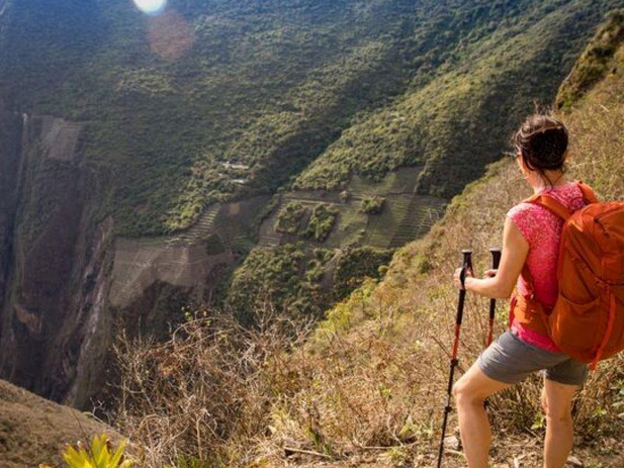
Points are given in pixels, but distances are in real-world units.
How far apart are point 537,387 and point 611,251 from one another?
169cm

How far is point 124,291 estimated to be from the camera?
3364cm

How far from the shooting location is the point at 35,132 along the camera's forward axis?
4884cm

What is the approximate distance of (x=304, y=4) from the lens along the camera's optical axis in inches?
2082

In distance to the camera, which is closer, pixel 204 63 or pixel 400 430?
pixel 400 430

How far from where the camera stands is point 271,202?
115 feet

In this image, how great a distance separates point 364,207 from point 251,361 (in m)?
26.3

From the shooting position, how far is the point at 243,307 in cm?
2803

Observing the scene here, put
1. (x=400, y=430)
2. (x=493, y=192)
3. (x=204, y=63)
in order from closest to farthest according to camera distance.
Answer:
(x=400, y=430) → (x=493, y=192) → (x=204, y=63)

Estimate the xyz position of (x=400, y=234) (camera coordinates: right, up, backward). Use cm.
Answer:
(474, 0, -2847)

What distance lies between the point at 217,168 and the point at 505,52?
20.9 meters

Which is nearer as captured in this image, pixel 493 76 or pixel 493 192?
pixel 493 192

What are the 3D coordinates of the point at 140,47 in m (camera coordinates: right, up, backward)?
(-16.33, 17.83, -52.34)

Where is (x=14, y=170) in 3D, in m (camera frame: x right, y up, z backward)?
(-27.74, 5.95, -51.91)

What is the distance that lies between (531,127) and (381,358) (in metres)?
2.90

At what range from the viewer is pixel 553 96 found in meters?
28.4

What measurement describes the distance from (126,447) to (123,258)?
32419 millimetres

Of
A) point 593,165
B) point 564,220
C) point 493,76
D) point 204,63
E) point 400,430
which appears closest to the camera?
point 564,220

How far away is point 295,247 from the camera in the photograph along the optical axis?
30566 mm

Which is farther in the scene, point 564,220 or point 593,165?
point 593,165

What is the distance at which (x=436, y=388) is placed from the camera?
3.91 meters

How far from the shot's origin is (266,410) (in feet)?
15.0

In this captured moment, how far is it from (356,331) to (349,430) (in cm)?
334
